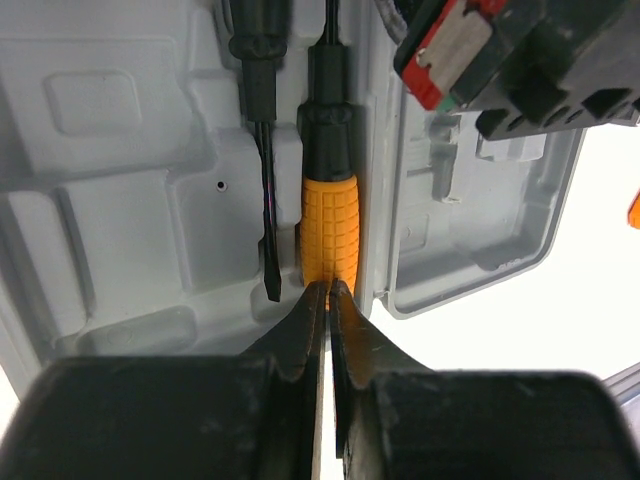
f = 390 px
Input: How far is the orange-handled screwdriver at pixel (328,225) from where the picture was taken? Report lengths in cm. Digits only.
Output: 14.9
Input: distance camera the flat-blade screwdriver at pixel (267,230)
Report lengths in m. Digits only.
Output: 0.144
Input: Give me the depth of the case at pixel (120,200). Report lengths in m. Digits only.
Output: 0.124
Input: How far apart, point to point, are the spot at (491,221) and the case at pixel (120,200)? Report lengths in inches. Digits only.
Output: 6.9
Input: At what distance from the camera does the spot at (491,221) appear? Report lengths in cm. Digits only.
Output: 20.9
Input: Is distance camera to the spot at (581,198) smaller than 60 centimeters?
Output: Yes.
